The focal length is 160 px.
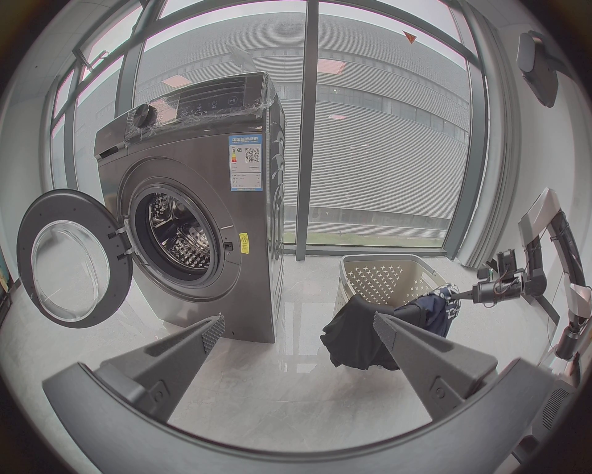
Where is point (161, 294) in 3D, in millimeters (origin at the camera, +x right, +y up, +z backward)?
(-522, -224, -485)

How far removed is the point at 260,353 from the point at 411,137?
1556mm

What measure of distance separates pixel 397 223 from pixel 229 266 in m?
1.314

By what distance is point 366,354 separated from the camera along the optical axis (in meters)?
0.368

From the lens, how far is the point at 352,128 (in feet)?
2.869

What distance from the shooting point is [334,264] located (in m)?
1.130

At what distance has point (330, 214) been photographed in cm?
117.4

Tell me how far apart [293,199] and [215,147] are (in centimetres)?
81.5

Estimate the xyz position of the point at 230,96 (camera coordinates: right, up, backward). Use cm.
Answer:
(-12.1, 25.9, -22.4)

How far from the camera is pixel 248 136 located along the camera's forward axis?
0.865ft

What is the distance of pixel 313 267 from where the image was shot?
3.584 ft

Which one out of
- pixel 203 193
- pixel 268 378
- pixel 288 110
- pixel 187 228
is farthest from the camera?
pixel 288 110

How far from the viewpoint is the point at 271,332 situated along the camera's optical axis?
0.530m

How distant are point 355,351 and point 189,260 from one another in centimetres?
65.2

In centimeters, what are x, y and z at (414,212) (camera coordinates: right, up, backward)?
(99.7, 19.9, -114.5)

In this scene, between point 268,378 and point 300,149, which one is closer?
point 268,378

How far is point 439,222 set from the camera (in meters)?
1.183

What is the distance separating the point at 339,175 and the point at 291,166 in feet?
1.087

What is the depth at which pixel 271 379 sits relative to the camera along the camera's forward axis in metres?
0.454

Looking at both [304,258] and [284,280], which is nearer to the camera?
[284,280]

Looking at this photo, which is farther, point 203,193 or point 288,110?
point 288,110

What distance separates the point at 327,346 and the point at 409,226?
1274 mm

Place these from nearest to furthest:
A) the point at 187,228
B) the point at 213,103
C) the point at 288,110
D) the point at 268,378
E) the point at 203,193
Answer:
1. the point at 213,103
2. the point at 203,193
3. the point at 268,378
4. the point at 187,228
5. the point at 288,110
